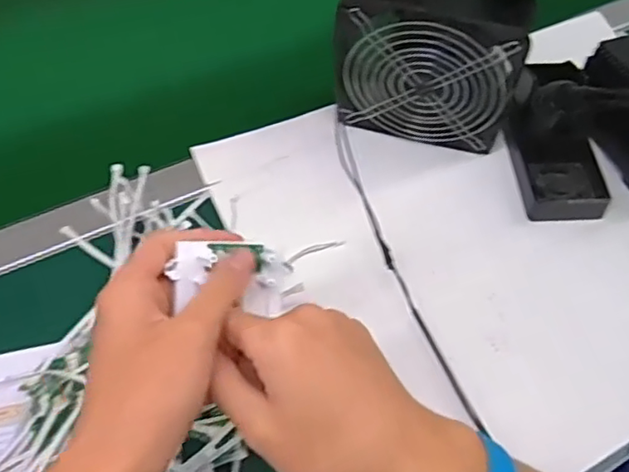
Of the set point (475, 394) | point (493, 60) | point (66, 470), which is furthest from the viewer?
point (475, 394)

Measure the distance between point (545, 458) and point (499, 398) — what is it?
59 millimetres

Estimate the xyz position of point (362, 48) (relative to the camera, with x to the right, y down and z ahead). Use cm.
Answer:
(4.1, -15.2, 47.2)

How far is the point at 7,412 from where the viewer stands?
1.436 ft

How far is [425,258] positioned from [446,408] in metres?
0.165

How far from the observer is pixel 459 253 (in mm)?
537

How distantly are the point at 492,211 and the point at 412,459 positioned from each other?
0.303m

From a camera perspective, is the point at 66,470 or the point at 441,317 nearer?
the point at 66,470

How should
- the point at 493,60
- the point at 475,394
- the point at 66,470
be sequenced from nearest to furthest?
the point at 66,470, the point at 493,60, the point at 475,394

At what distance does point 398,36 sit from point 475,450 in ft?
1.018

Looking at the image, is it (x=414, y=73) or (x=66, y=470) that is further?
(x=414, y=73)

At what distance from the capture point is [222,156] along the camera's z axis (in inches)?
21.46

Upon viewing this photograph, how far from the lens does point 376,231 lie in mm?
459

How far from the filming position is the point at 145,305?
11.98 inches

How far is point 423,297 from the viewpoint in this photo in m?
0.545

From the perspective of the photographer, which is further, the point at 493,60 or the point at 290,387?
the point at 493,60

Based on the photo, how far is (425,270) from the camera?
552mm

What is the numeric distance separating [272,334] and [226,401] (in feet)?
0.138

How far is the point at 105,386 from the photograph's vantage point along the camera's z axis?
27.6 centimetres

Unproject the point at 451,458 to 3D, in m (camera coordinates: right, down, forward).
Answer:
(0.065, 0.103, 0.277)

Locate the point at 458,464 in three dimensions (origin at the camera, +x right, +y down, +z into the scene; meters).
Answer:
(0.069, 0.106, 0.276)

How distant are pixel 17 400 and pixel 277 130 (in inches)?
11.68

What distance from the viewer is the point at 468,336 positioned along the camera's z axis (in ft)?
1.705
